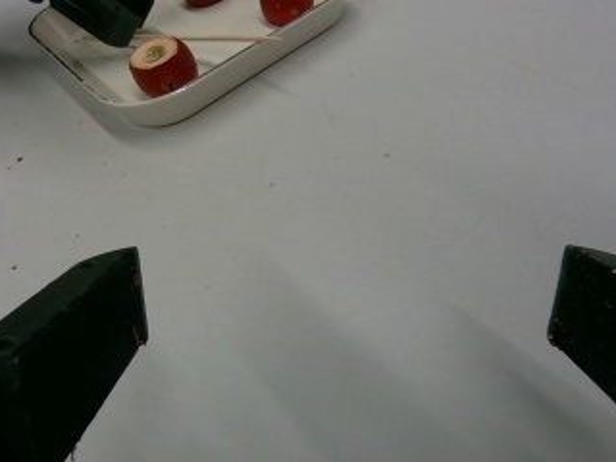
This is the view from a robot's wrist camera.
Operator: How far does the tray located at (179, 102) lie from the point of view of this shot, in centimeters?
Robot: That's 18.4 centimeters.
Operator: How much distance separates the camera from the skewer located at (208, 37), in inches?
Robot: Approximately 9.1 inches.
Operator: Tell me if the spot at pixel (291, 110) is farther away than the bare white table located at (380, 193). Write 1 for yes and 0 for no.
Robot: 1
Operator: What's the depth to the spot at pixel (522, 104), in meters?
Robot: 0.171 meters or so.
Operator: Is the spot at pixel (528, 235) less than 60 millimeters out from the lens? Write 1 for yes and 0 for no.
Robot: 0
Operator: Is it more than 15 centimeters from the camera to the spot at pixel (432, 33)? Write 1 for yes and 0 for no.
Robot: 1
